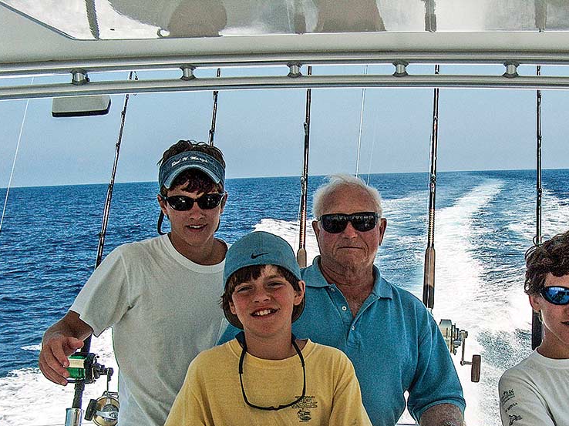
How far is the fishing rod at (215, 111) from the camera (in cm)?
371.9
